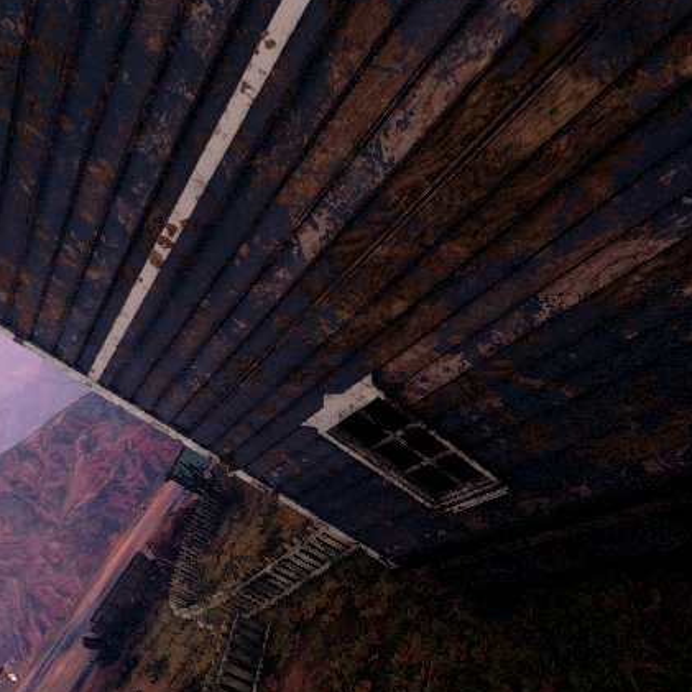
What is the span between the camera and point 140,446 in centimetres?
4758

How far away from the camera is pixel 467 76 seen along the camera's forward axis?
8.22 feet

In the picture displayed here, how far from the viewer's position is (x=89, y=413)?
166 feet

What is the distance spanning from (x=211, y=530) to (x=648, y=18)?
19730 mm

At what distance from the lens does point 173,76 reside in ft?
9.97

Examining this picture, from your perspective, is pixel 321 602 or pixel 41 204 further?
pixel 321 602

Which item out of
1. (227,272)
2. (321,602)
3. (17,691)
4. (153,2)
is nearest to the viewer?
(153,2)

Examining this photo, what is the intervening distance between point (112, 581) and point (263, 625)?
87.1 ft

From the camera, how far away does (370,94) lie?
2724 mm

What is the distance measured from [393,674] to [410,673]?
232 millimetres

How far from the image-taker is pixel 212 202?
3488mm

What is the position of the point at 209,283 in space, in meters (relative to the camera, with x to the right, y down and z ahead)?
(-0.95, -0.42, 3.98)

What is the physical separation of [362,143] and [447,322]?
1240 millimetres

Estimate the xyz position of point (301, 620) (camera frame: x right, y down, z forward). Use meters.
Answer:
(-0.84, 5.37, 9.91)

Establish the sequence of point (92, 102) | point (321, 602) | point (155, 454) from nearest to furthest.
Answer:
1. point (92, 102)
2. point (321, 602)
3. point (155, 454)

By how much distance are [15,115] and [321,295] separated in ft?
6.78

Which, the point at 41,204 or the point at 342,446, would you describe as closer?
the point at 41,204

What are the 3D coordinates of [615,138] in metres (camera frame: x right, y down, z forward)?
(1.27, -0.96, 2.43)

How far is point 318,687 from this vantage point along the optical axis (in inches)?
296

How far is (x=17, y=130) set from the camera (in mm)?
3652

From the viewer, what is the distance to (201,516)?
64.9 feet

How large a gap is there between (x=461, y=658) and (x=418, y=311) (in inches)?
190

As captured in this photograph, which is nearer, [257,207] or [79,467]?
[257,207]
